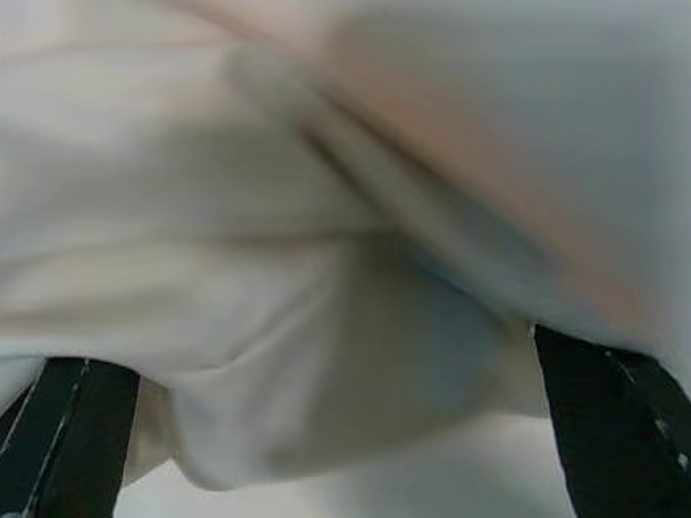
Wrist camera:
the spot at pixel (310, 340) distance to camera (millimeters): 103
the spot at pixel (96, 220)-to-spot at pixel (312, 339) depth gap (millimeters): 21
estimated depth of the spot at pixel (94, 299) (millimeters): 82
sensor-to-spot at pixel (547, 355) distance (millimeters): 93
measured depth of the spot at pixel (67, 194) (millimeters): 80
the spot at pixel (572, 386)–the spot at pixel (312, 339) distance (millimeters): 39
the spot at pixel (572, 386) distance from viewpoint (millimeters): 94
